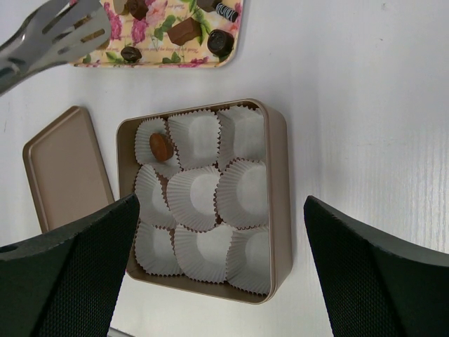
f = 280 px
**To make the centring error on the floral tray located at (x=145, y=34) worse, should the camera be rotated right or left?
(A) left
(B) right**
B

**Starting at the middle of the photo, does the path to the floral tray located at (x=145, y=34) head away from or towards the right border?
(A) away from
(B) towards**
A

